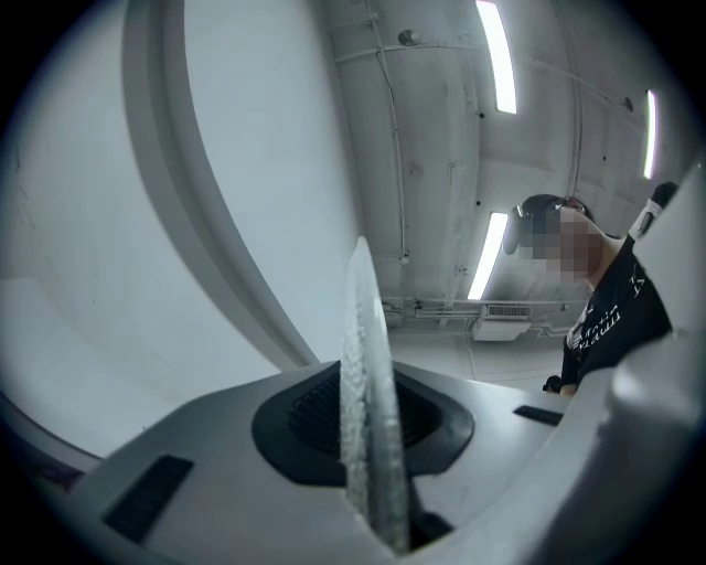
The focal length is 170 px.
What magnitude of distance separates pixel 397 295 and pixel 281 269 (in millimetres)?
2297

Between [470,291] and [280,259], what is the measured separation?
92.50 inches

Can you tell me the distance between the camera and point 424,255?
2.371 metres

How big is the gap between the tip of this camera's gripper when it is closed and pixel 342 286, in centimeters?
129.7

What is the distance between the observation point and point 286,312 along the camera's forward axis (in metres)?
0.738

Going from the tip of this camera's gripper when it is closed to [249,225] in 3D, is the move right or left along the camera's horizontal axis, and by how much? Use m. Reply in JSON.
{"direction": "left", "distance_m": 0.385}

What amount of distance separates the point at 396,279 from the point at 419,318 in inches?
43.90

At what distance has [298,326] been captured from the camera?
825 millimetres

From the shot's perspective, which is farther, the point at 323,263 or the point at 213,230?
the point at 323,263

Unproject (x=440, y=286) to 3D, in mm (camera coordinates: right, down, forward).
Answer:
(1450, 93, 2635)

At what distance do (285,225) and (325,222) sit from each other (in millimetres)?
420

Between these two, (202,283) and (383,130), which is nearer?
(202,283)

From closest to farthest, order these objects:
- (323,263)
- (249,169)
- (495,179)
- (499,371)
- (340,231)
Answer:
(249,169) < (323,263) < (340,231) < (495,179) < (499,371)

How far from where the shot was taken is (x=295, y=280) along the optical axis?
0.796 meters

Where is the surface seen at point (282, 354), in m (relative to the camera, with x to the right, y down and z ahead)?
(-0.440, 0.453, 0.925)

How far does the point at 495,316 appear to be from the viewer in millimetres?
2482

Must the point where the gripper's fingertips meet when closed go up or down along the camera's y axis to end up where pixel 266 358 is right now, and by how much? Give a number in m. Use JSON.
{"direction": "down", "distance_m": 0.367}

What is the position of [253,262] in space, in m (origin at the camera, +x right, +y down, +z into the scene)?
(-0.376, -0.070, 0.560)

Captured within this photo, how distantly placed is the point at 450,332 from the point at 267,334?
11.863ft

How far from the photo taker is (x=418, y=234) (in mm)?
2191

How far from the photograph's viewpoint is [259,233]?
0.573 meters

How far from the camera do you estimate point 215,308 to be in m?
0.543

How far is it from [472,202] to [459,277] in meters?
1.190

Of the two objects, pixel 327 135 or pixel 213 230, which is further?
pixel 327 135

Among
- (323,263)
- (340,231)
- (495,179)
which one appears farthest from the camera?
(495,179)

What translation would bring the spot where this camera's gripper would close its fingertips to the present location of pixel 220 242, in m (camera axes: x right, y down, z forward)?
(-0.534, -0.205, 0.429)

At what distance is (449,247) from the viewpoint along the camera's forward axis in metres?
2.193
